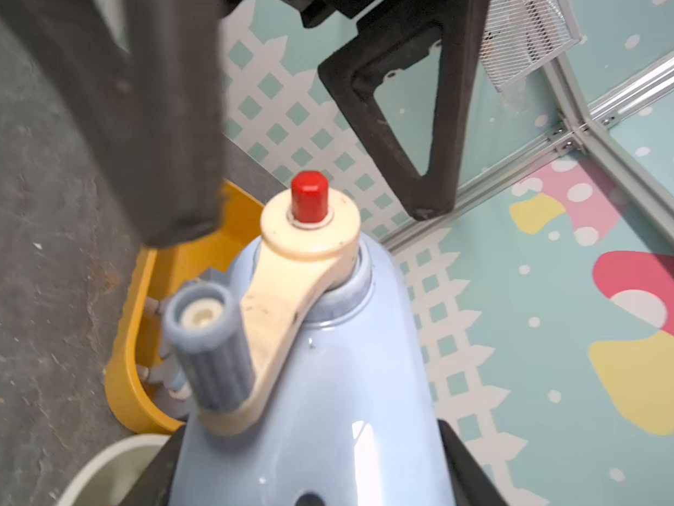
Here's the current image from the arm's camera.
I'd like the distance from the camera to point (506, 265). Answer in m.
About 0.616 metres.

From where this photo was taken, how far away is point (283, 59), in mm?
I'd say 531 millimetres.

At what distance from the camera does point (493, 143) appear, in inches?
Close to 25.8 inches.

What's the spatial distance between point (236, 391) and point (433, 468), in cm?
I get 4.2 centimetres.

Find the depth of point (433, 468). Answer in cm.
Its depth is about 7.3 centimetres.

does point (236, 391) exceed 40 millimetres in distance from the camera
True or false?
True

